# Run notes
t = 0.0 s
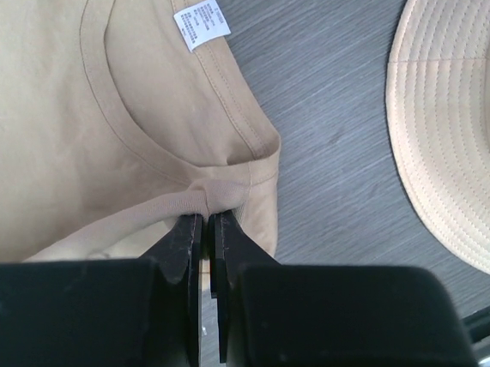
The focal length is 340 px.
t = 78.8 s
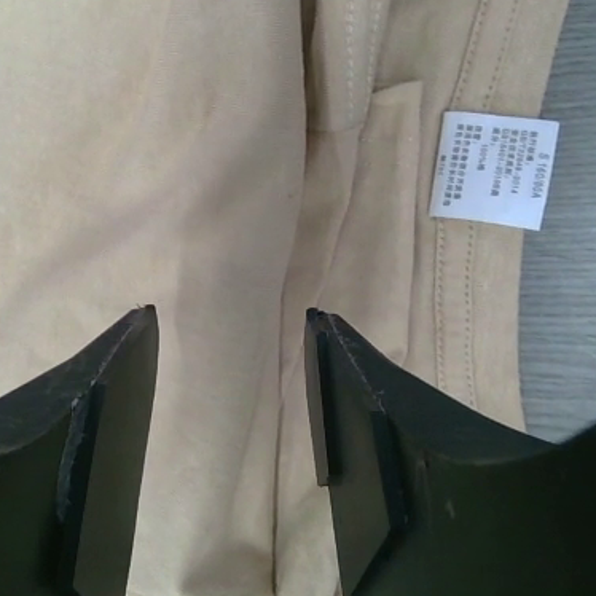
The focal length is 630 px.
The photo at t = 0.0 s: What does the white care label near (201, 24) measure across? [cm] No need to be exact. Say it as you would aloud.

Three centimetres

